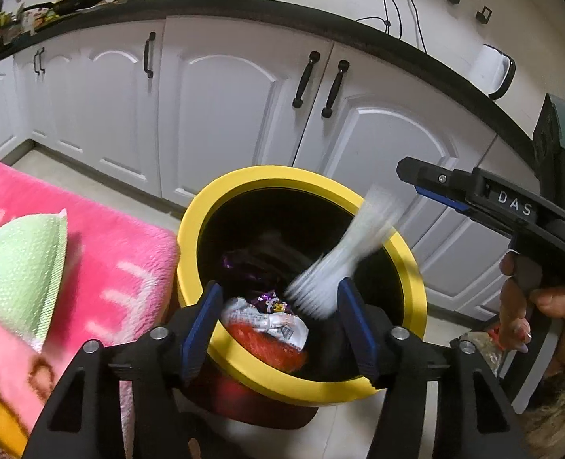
(1) So how much further back is the point at 364,169 than the point at 273,397, then?
Solution: 37.2 cm
(2) How far do you reckon the point at 234,183 is from the point at 315,43?
Solution: 33.4 cm
(3) Which one is more distant from the lens: the point at 324,100 or the point at 432,48?
Solution: the point at 432,48
(4) Measured from the camera, is the point at 160,209 farther than the point at 315,43?
Solution: yes
(5) How much is the distance from the point at 273,397 to the point at 364,169?
Solution: 48.5 cm
(6) Less than 50 cm between the lens and the point at 234,183?
Solution: yes
